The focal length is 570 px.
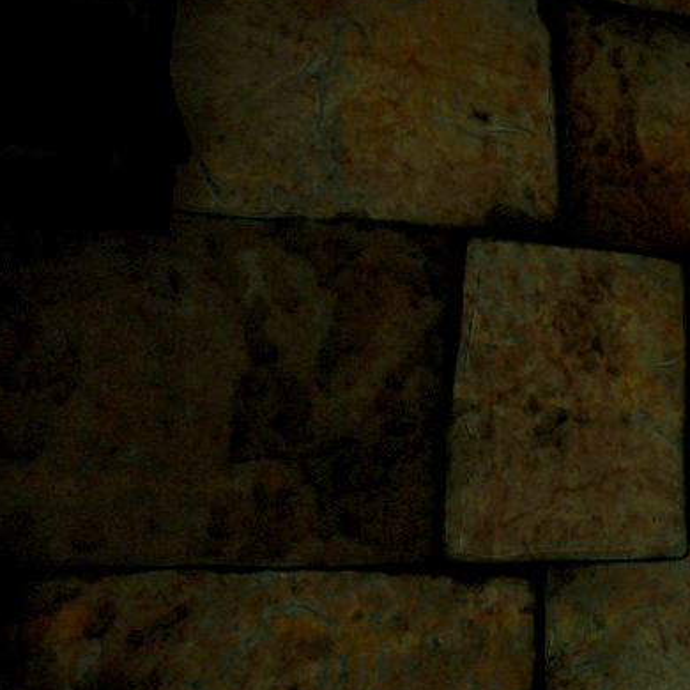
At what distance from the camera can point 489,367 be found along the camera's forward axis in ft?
4.00

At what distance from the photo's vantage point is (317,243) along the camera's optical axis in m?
1.17

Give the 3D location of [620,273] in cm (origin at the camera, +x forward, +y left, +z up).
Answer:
(127, -65, 17)

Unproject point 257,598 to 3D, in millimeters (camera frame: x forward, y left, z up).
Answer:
(1149, 152, -453)

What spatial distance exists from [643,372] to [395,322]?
1.97 feet

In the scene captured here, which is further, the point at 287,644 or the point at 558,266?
the point at 558,266

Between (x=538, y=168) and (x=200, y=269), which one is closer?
(x=200, y=269)

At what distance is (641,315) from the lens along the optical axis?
50.1 inches

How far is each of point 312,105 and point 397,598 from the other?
1.02 meters

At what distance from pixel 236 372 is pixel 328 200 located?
1.29 feet

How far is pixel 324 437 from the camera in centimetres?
117

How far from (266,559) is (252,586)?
0.05 m

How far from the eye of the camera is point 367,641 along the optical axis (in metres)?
1.18

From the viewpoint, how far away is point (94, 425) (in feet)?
3.65

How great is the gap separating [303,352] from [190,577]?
440 mm

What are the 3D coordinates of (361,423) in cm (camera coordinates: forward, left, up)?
(118, -4, -15)

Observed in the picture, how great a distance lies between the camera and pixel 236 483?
45.1 inches

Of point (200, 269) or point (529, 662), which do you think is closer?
point (200, 269)

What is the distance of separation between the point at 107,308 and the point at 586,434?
1021mm

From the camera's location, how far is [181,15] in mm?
1134

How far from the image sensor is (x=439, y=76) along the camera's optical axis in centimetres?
121
